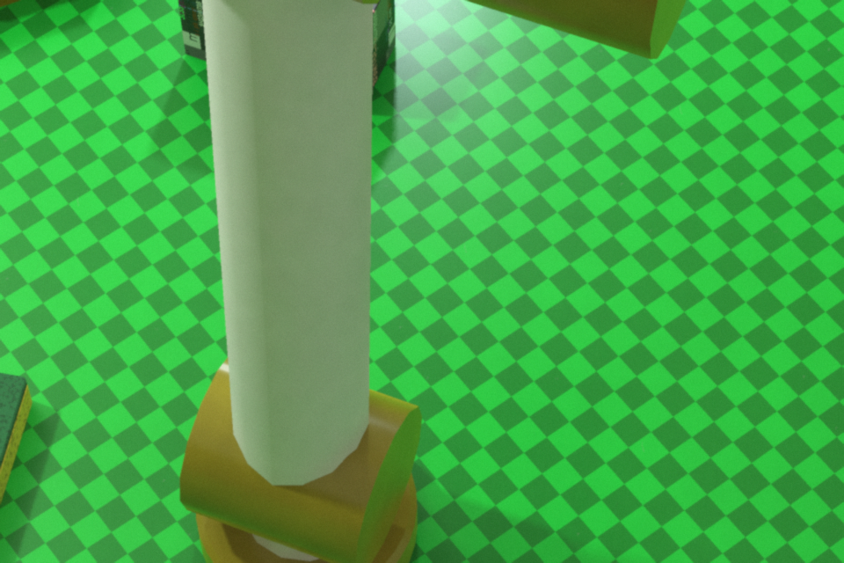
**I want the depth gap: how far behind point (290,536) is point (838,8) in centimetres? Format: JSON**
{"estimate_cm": 31}

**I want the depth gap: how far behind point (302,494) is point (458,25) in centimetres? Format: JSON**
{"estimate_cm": 33}

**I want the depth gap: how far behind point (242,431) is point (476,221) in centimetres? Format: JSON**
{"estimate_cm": 26}

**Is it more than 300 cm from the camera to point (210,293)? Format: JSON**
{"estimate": false}

